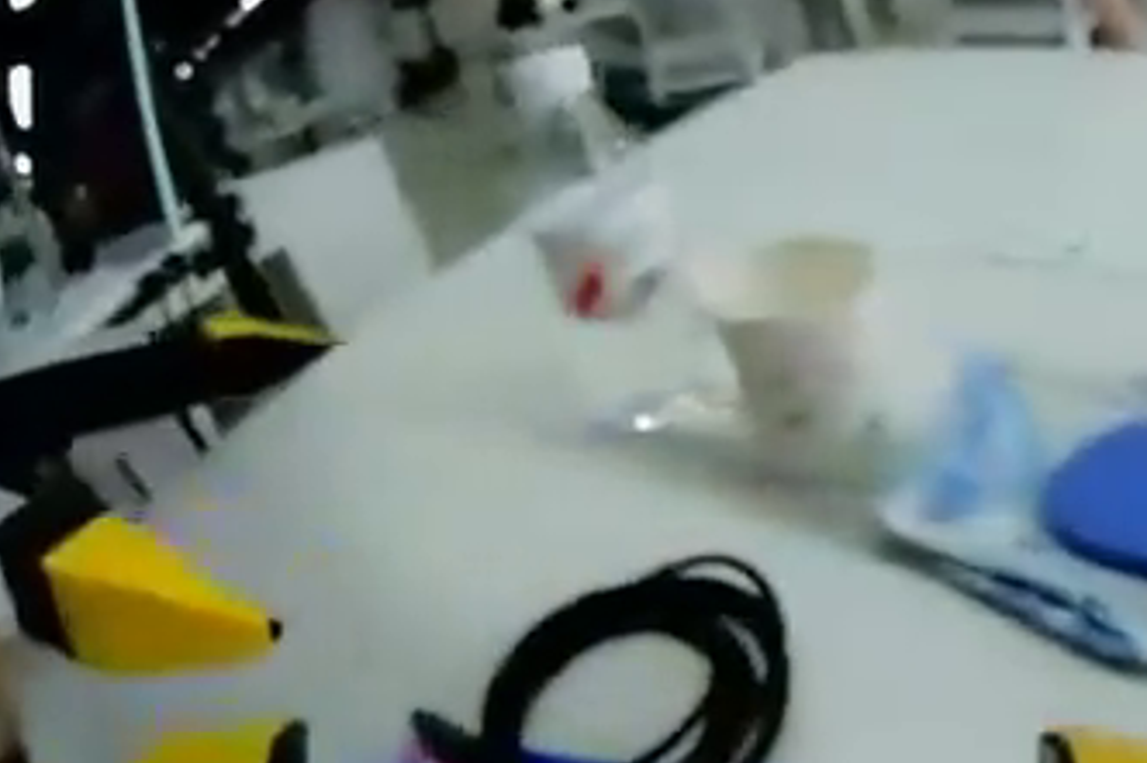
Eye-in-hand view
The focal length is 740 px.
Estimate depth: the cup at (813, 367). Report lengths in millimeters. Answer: 252 mm
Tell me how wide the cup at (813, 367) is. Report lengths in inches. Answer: 2.0 in
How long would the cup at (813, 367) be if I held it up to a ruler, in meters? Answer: 0.085 m
